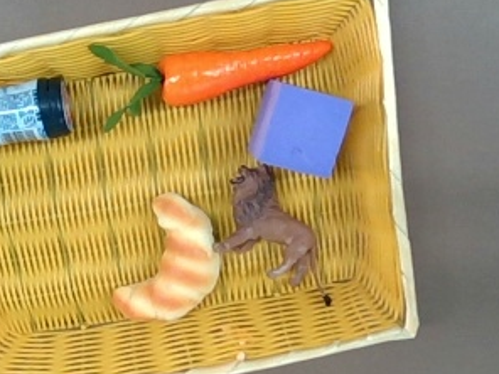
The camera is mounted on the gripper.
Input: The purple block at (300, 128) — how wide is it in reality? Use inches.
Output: 3
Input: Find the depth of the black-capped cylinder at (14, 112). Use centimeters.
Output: 50
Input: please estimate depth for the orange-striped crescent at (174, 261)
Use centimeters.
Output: 55
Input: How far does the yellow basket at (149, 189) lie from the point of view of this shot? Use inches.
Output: 22
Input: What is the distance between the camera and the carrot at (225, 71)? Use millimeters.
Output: 514
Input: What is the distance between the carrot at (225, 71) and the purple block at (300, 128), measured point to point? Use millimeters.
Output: 76
